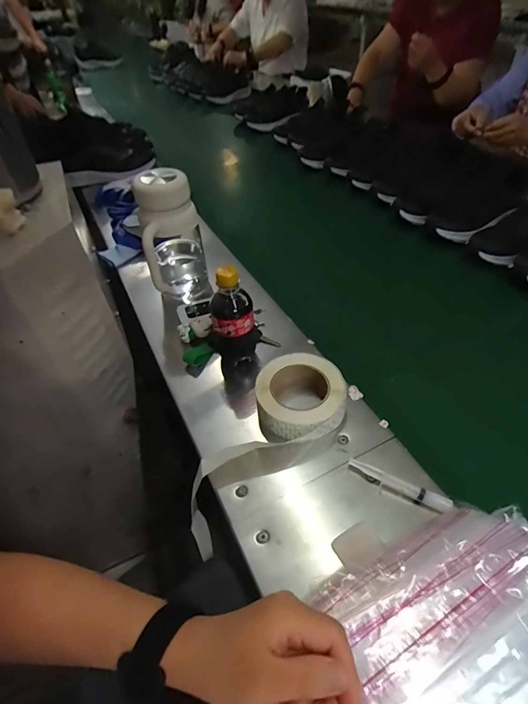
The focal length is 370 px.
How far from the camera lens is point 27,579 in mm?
279

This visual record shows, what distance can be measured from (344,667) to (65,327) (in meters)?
0.578

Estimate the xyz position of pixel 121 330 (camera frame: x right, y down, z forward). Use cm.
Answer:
(-29.2, -4.1, 76.1)

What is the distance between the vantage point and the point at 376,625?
0.296 metres

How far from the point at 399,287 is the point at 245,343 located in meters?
0.356

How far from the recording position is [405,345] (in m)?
0.740

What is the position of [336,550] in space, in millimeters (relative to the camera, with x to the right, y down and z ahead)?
(78, 215, 384)

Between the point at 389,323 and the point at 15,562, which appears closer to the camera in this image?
the point at 15,562

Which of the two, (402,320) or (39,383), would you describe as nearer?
(39,383)

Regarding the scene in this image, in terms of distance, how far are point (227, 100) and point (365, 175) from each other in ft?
3.191

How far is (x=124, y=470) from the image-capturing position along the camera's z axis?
0.855 meters

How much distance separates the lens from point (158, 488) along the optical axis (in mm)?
910

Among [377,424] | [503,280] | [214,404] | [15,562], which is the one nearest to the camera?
[15,562]

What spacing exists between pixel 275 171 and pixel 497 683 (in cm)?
127.0

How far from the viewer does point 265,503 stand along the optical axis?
427 mm

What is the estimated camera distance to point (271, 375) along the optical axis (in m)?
0.516

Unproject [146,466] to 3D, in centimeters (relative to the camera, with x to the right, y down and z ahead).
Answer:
(-29.0, 28.5, 90.1)

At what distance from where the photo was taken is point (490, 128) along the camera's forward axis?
2.985ft

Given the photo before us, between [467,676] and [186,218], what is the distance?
63.9 centimetres

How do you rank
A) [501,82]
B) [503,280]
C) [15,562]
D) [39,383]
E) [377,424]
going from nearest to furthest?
[15,562] → [377,424] → [39,383] → [503,280] → [501,82]

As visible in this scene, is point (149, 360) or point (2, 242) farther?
point (149, 360)

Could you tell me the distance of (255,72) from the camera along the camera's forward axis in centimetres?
180.5

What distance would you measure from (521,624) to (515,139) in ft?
3.444
